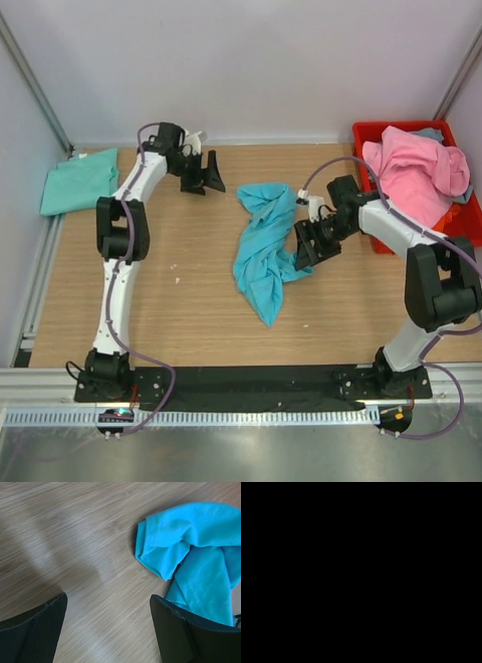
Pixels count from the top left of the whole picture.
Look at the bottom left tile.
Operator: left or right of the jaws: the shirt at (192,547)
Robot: Right.
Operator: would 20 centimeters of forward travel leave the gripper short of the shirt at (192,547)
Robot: No.
